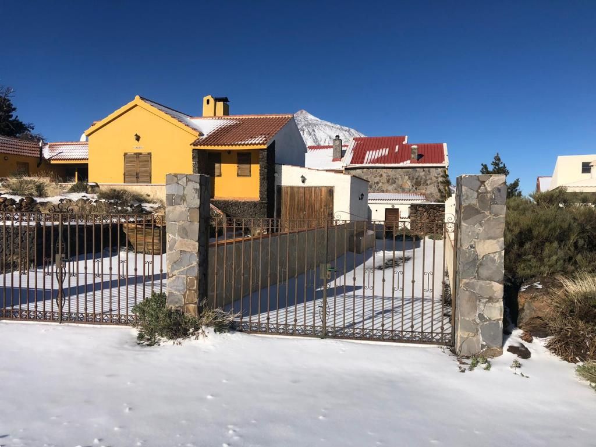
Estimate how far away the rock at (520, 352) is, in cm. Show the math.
Edges: (508, 345), (530, 356)
Physical size ≈ 33.9 cm
Size in the image = √((530 − 508)² + (356 − 345)²) = 25 px
Focal length ≈ 420 px
Distance from the camera = focal length × physical size / size in the image = 420 × 33.9 / 25 = 569.5 cm
